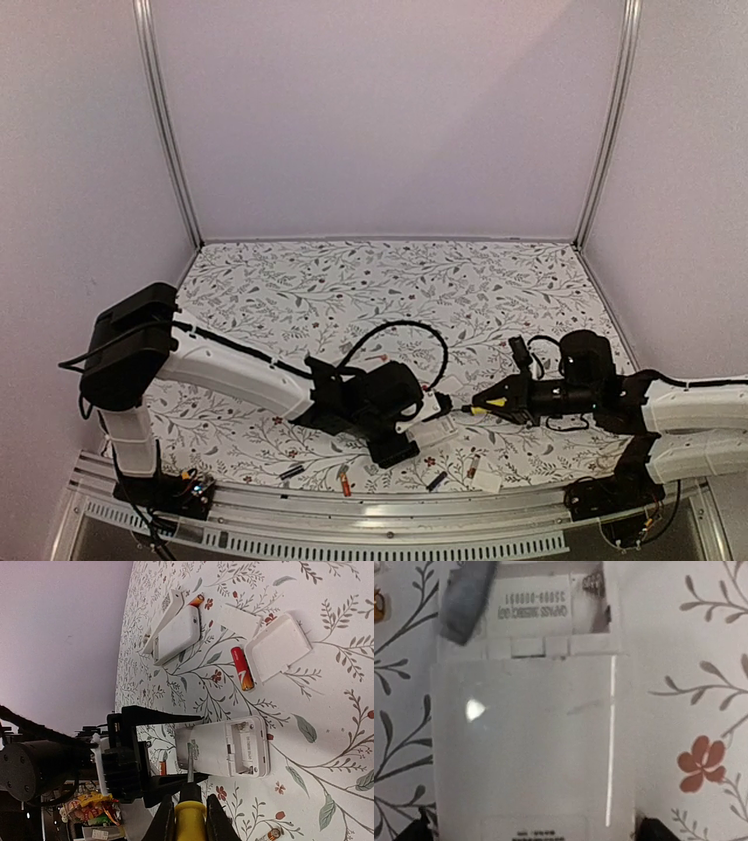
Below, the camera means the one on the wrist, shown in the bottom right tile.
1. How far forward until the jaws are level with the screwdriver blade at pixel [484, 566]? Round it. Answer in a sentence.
The approach-axis offset between the TCP and the screwdriver blade at pixel [484, 566] is 4cm.
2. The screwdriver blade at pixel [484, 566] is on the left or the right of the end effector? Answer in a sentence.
The screwdriver blade at pixel [484, 566] lies to the gripper's left.
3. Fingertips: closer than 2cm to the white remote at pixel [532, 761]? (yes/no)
No.
